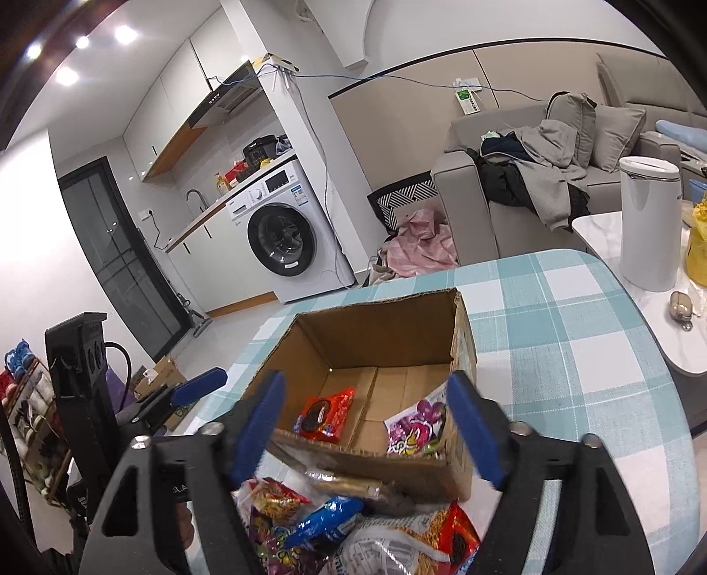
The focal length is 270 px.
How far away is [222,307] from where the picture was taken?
233.8 cm

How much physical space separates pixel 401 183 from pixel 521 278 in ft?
5.445

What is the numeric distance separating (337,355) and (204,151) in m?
2.580

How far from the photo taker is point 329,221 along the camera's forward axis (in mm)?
1512

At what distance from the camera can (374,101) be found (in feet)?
4.838

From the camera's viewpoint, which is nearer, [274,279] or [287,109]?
[287,109]

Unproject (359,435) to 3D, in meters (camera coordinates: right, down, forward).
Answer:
(-0.007, 0.133, 0.258)

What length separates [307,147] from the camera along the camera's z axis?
1242mm

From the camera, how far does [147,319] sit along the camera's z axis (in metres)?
1.922

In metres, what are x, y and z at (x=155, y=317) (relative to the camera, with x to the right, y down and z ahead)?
(-2.005, 0.108, 2.005)

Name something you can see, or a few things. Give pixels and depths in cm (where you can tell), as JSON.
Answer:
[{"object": "tablecloth", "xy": [573, 344], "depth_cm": 23.3}, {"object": "open cardboard box", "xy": [380, 327], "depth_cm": 28.4}, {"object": "purple candy bag", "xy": [413, 427], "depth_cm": 20.5}, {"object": "blue cookie packet", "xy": [327, 517], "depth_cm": 14.5}, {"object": "red cookie packet", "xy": [327, 413], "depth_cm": 26.9}, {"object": "white bin", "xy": [648, 221]}]

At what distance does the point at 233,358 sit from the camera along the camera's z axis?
1.580 m

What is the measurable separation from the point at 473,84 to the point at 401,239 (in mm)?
1251

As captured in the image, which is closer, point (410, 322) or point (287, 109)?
point (410, 322)

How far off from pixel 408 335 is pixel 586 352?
0.203 metres

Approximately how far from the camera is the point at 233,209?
1528mm

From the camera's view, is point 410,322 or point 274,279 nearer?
point 410,322

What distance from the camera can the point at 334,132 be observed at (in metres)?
1.481
